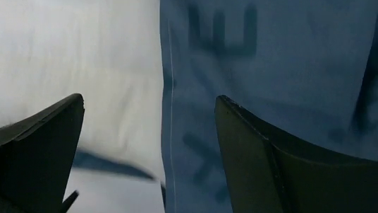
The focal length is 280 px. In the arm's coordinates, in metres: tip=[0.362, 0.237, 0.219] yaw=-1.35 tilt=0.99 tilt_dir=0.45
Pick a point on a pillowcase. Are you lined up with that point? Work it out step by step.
Pillowcase: pixel (259, 39)
Spot straight below the gripper: (196, 98)
Gap right in the image ≈ 0.059 m
Gap up in the image ≈ 0.054 m
Image right, in the arm's axes = (cos(yaw), sin(yaw)) = (cos(-1.35), sin(-1.35)) = (0.219, -0.976)
Image up, in the arm's axes = (-sin(yaw), cos(yaw)) = (0.976, 0.219)
Move = gap right × image right + gap up × image up = 0.059 × (0.219, -0.976) + 0.054 × (0.976, 0.219) = (0.066, -0.046) m
New position = tip + move = (0.362, 0.237) + (0.066, -0.046) = (0.428, 0.191) m
Length of the move = √(0.066² + (-0.046)²) = 0.080 m
Lined up (within 0.02 m)? 0.080 ≥ 0.02, so no
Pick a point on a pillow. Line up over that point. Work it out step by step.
Pillow: pixel (32, 18)
Spot straight below the gripper: (196, 98)
Gap right in the image ≈ -0.193 m
Gap up in the image ≈ 0.093 m
Image right, in the arm's axes = (cos(yaw), sin(yaw)) = (cos(-1.35), sin(-1.35)) = (0.219, -0.976)
Image up, in the arm's axes = (-sin(yaw), cos(yaw)) = (0.976, 0.219)
Move = gap right × image right + gap up × image up = -0.193 × (0.219, -0.976) + 0.093 × (0.976, 0.219) = (0.049, 0.209) m
New position = tip + move = (0.362, 0.237) + (0.049, 0.209) = (0.411, 0.446) m
Length of the move = √(0.049² + 0.209²) = 0.215 m
Already lined up (within 0.02 m)? 0.215 ≥ 0.02, so no
